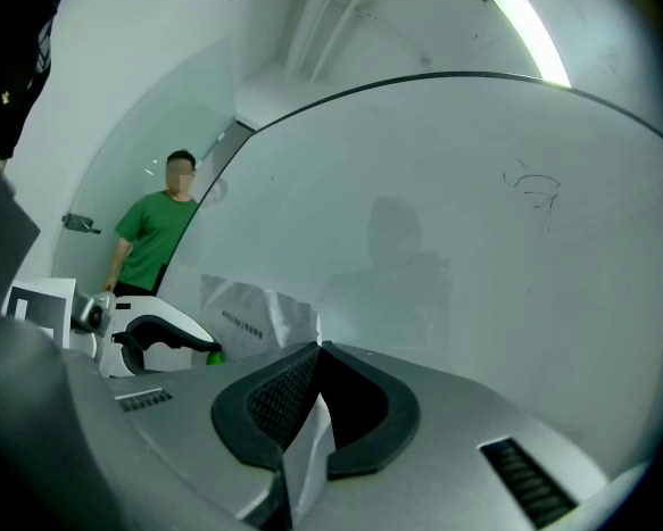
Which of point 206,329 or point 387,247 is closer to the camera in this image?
point 387,247

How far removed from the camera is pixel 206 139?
1.01 metres

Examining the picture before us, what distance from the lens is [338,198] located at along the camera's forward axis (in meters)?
0.15

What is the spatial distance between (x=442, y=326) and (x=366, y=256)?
0.205 ft

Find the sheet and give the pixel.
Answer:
(311, 448)

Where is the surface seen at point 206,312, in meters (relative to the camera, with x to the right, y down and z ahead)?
(-0.160, 0.062, 0.189)

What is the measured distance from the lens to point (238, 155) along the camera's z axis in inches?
17.30

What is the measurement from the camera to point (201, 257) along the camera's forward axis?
0.27 m

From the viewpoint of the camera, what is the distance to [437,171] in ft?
0.36

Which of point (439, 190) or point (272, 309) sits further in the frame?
point (272, 309)

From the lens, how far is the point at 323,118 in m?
0.24

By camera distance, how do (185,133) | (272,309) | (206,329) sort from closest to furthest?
(272,309) < (206,329) < (185,133)

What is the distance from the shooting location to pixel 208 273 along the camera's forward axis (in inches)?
8.92

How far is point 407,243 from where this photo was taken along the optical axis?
0.10m

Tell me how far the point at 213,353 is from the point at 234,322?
45 mm

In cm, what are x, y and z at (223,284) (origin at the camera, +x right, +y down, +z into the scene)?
(-12.8, 2.4, 18.3)

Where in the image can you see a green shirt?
[152,238]

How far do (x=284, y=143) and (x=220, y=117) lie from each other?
1478mm

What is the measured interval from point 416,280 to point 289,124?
0.42 metres
